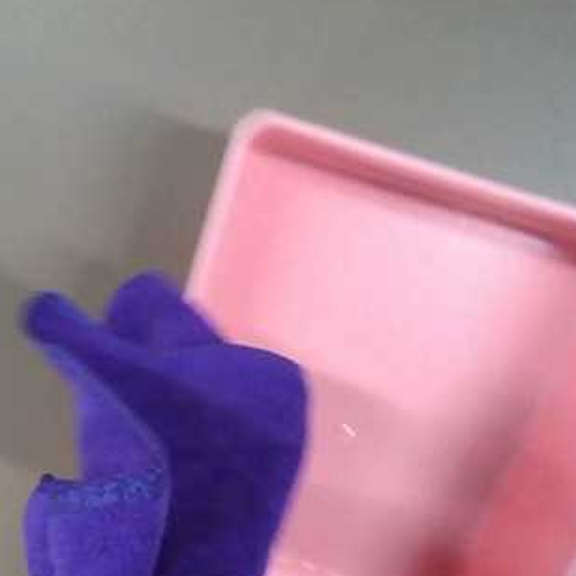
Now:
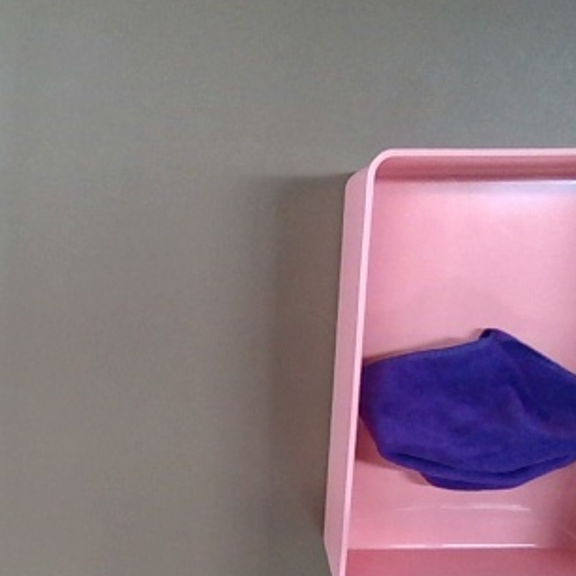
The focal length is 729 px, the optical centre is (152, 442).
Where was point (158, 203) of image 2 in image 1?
[14, 104]
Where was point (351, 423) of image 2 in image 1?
hidden
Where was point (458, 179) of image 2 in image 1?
[386, 189]
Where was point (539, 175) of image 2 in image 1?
[482, 215]
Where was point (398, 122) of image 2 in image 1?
[333, 94]
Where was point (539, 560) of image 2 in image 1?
out of view
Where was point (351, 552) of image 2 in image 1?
out of view
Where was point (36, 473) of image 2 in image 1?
out of view
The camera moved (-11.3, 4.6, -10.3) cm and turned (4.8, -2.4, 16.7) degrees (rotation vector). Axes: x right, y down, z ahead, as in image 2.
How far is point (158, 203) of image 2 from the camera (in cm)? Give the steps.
Same point in image 1: (14, 104)
Lens distortion: small
With the camera's turn undone = (14, 104) rotated by (-4.8, 2.4, -16.7) degrees = (-30, 224)
Disparity in x = -30 - 158 = -188 px
Pixels from centre = -30 - 152 = -182 px
Depth = (focal length * move right - pixels from centre * move ahead) / disparity = (729 * (-11.3) - (-182) * (-10.3)) / (-188) = (-8237.7 - 1874.6) / (-188) = -10112.3 / (-188) = 53.8 cm
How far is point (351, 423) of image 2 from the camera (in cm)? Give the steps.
Same point in image 1: hidden, so can't triangulate
Depth: about 48.9 cm
